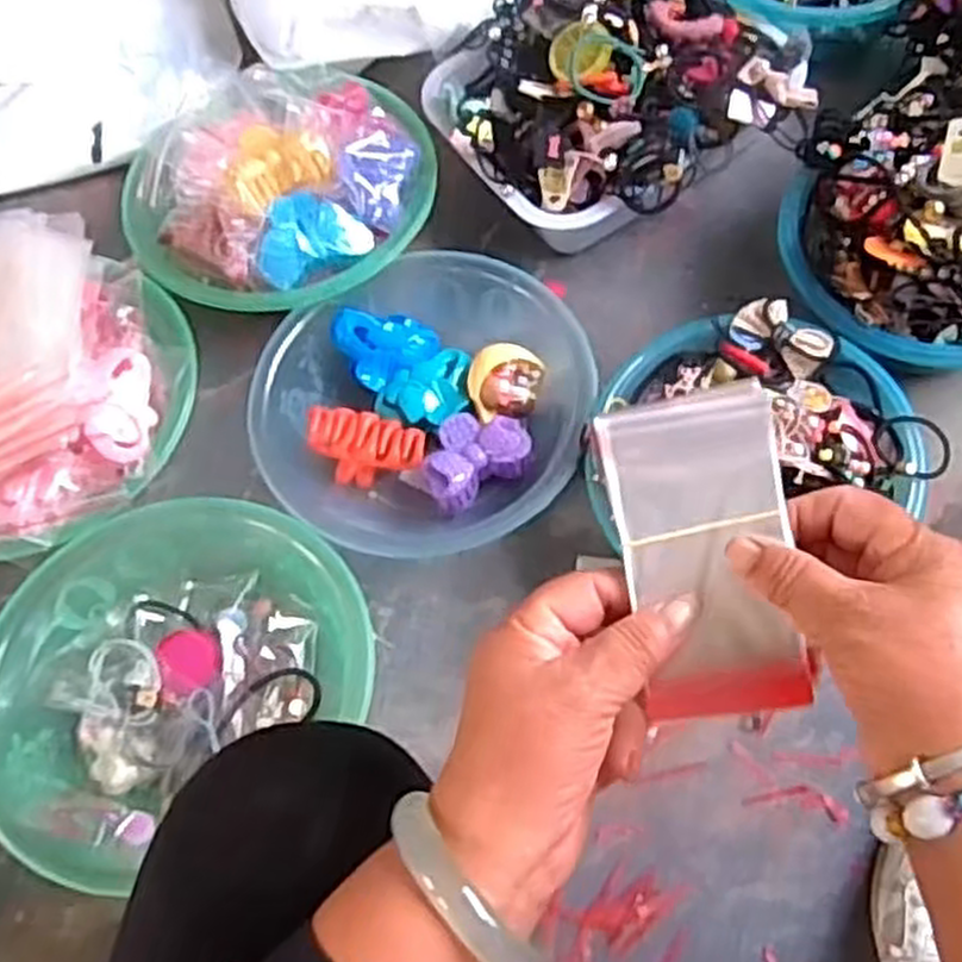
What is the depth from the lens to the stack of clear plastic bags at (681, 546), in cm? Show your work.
Edges: (679, 398), (730, 715)
Physical size across the view ~ 12.0 cm
Size in the image = sqrt((730 - 679)**2 + (715 - 398)**2) = 321 px
Focal length ~ 950 px
Depth = focal length * physical size / size in the image = 950 * 12.0 / 321 = 35.5 cm
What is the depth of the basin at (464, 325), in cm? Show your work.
Edges: (247, 400), (598, 400)
Physical size across the view ~ 26.1 cm
Size in the image = 598 - 247 = 351 px
Depth = focal length * physical size / size in the image = 950 * 26.1 / 351 = 70.6 cm
